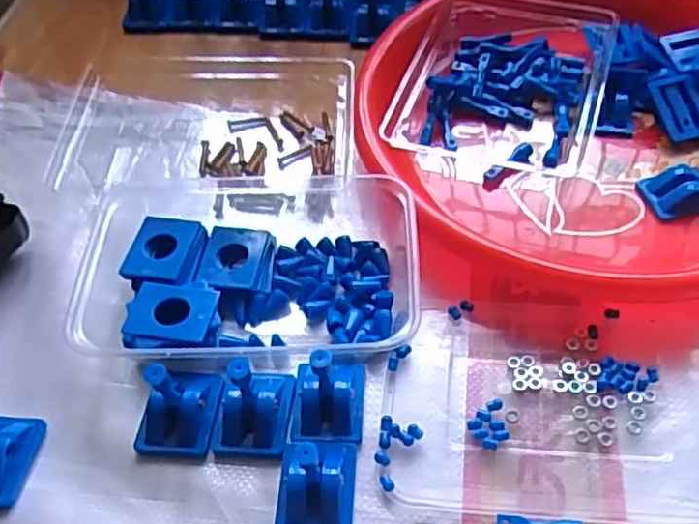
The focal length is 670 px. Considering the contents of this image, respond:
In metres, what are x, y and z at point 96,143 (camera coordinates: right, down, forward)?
(-0.162, -0.074, 0.468)

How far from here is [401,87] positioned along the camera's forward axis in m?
0.437

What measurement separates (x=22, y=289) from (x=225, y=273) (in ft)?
0.382

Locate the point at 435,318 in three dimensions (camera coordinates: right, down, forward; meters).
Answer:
(0.047, 0.031, 0.362)

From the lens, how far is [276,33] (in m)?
0.558

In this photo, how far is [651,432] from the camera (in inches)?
12.03

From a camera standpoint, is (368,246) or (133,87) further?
(133,87)

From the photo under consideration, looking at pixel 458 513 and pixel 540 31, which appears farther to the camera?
pixel 540 31

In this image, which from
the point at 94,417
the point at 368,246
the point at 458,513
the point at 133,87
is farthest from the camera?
the point at 133,87

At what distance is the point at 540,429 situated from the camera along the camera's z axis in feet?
1.027

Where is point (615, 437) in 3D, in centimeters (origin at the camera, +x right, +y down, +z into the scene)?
(12.7, 8.4, 30.4)

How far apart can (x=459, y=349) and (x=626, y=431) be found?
9.4 cm

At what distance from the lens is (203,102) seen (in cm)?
50.1

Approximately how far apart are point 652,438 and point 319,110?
0.306 metres

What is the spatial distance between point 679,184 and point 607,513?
0.213 m

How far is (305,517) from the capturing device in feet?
0.947

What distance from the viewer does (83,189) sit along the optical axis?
1.457ft

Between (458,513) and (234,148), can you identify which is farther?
(234,148)

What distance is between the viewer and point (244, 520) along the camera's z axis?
29.8 centimetres

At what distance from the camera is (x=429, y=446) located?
1.027 ft

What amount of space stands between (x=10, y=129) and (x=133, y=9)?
0.144 m

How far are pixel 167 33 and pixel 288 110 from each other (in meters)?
0.149

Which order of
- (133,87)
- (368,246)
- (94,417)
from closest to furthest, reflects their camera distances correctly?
(94,417), (368,246), (133,87)
